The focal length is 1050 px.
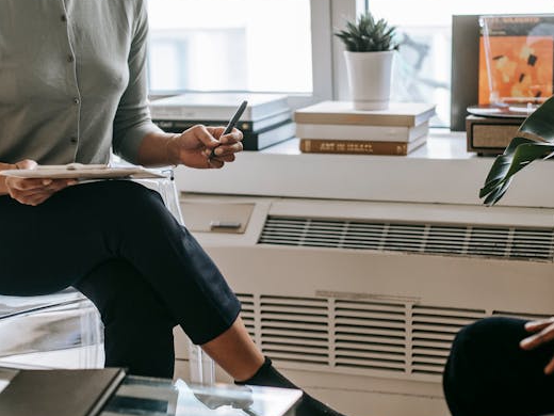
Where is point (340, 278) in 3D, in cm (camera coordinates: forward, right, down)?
(241, 15, 16)

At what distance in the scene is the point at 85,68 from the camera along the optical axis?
209 centimetres

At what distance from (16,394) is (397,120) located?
126cm

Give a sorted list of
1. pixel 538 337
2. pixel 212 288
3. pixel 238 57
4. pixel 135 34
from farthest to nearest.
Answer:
1. pixel 238 57
2. pixel 135 34
3. pixel 212 288
4. pixel 538 337

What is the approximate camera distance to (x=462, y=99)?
2683 mm

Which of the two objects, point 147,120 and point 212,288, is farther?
point 147,120

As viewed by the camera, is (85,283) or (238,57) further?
(238,57)

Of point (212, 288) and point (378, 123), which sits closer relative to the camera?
point (212, 288)

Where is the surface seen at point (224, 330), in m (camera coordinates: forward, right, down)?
(1.86, -0.09, 0.22)

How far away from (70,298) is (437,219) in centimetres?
84

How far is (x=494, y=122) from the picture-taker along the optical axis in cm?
241

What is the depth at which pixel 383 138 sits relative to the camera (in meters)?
2.48

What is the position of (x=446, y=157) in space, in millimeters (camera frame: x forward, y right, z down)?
(2422, 392, -117)

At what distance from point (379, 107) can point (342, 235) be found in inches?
13.6

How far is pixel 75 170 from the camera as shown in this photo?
180cm

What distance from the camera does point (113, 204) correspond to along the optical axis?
1.87 meters

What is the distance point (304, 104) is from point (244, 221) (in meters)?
0.52

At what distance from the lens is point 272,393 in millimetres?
1561

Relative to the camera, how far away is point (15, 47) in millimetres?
2022

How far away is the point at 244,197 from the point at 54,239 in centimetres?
79

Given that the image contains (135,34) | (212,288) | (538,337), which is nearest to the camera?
(538,337)

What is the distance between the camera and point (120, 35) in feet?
7.16

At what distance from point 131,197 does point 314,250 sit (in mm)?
648
